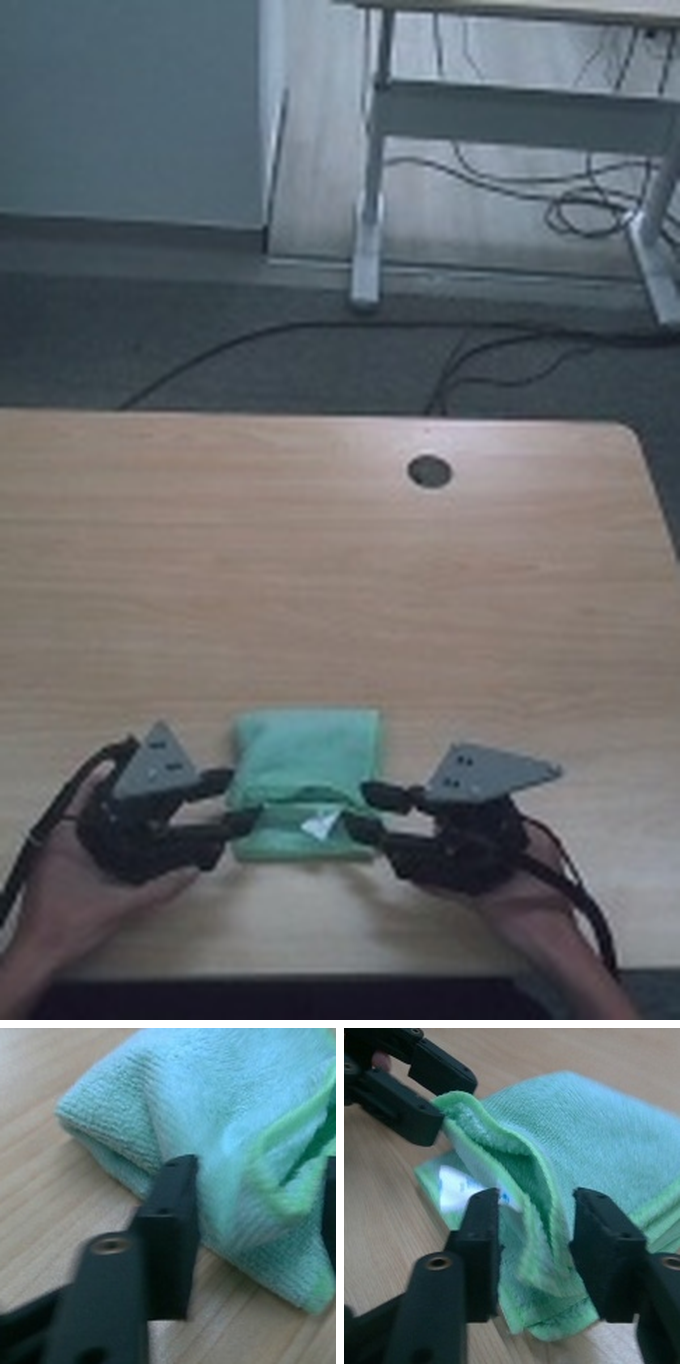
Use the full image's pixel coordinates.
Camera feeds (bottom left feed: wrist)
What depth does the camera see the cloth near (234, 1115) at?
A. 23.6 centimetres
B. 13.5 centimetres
B

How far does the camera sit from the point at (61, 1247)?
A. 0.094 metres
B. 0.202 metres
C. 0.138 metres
C

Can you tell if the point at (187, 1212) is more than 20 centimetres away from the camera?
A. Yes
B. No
B

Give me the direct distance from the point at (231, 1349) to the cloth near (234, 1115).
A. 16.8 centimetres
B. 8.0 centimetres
B

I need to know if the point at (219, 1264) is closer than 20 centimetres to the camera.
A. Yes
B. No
A

